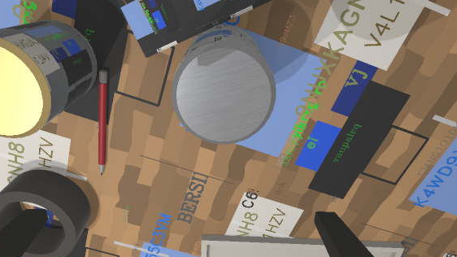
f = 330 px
**Question:** move needed by the fingertips to reach the can at x=21, y=76, gripper frame
Report lengths in meters.
**Answer:** 0.119 m to the left, 0.026 m up, 0.133 m forward.

**Question:** For alignment with the roll of tape at x=50, y=197, would you move the gripper left or right?
**Answer:** Left.

**Question:** to point at the can at x=224, y=86 how must the gripper move in left right and up down
Report lengths in meters.
**Answer:** 0.020 m to the right, 0.020 m up.

**Question:** Side of the pen at x=102, y=119 with respect to the end effector: left or right?
**Answer:** Left.

**Question:** How far ahead of the fingertips is the can at x=224, y=86, measured along the gripper's pointing direction (meters)?
**Answer:** Around 0.129 m.

**Question:** lateral delta fingertips to the spot at pixel x=315, y=246
Report lengths in meters.
**Answer:** 0.143 m to the right.

**Question:** How far does the TCP still need to travel forward to reach the level of the roll of tape at x=50, y=197 (meters)?
**Answer:** Around 0.209 m.

**Question:** What's the camera's distance to the pen at x=102, y=119 (meters)?
**Answer:** Around 0.350 m.

